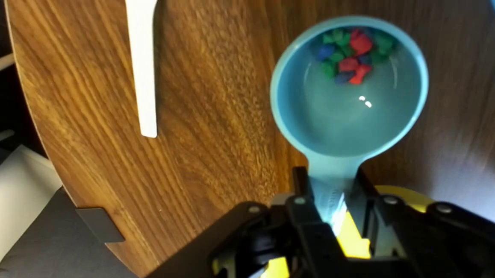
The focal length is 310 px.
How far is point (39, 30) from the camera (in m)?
0.184
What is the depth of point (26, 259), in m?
1.218
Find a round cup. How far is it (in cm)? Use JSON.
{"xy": [341, 121], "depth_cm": 16.3}
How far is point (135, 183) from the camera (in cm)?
26.3
